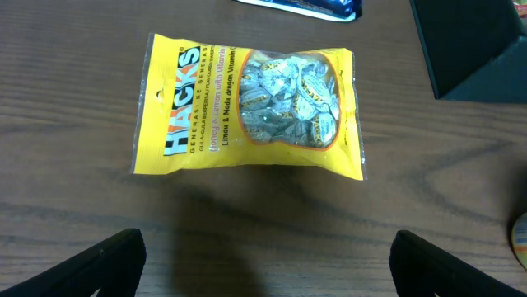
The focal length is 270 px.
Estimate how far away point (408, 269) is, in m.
0.084
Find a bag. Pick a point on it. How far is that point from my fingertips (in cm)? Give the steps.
Where the fingertips would meet: pixel (262, 243), depth: about 9.5 cm
Bag: pixel (242, 106), depth: about 18.6 cm
Forward = object depth - fingertip depth = 18.6 - 9.5 = 9.1 cm
Right of the fingertips: about -1.5 cm
Down from the fingertips: about -6.3 cm
Straight-line distance = sqrt(forward^2 + right^2 + down^2) = sqrt(9.1^2 + (-1.5)^2 + (-6.3)^2) = 11.2 cm
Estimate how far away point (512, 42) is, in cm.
17.4
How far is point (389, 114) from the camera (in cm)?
23.5
